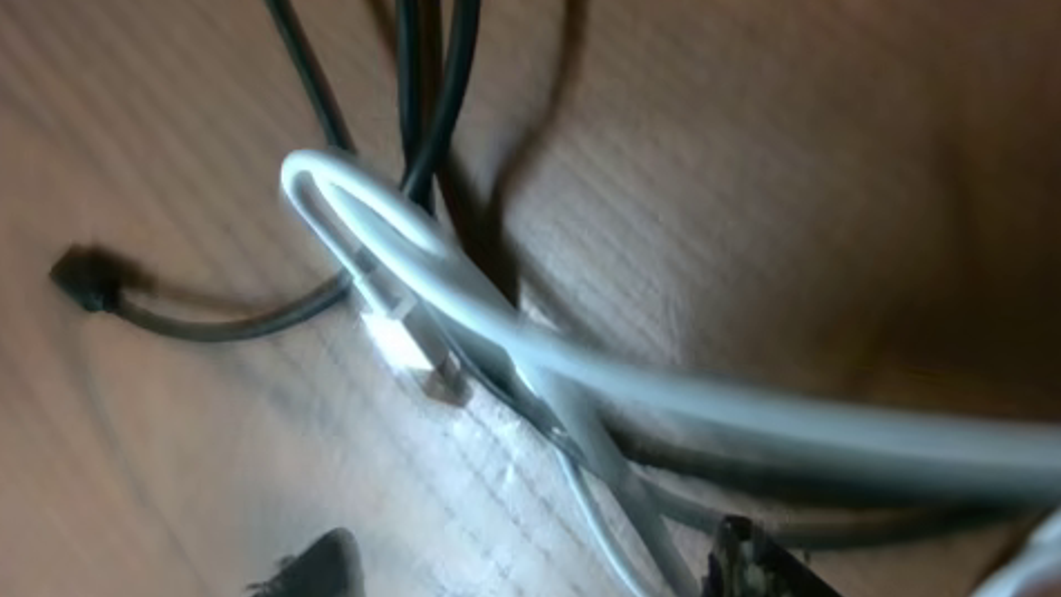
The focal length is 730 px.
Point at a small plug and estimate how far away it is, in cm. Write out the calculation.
Location: (92, 271)
Opposite edges: (75, 300), (119, 256)
Size in the image = √((119 − 75)² + (300 − 256)²) = 62 px
Actual size ≈ 1.8 cm
Depth = focal length × actual size / size in the image = 730 × 1.8 / 62 = 21.2 cm
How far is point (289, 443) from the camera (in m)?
0.183
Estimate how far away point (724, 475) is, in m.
0.139
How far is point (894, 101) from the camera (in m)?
0.116
